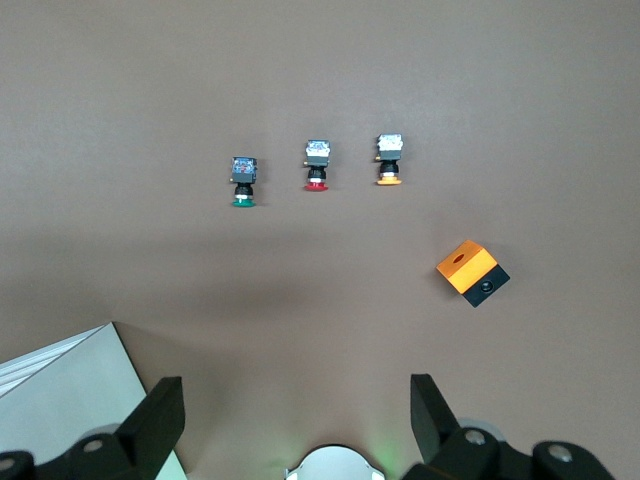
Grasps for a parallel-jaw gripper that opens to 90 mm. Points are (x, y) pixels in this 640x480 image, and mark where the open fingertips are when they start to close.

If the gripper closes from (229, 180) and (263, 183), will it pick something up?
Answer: Yes

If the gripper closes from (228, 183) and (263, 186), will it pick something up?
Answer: Yes

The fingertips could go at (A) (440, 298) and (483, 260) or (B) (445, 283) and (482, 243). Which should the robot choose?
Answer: B

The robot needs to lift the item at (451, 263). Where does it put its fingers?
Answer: [[451, 292], [495, 254]]

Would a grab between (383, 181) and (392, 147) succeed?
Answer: No

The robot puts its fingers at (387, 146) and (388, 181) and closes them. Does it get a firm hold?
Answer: No

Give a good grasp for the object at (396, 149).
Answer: [[369, 160], [405, 159]]

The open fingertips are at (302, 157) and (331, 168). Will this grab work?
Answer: Yes

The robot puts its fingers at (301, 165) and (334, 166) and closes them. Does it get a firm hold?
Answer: Yes

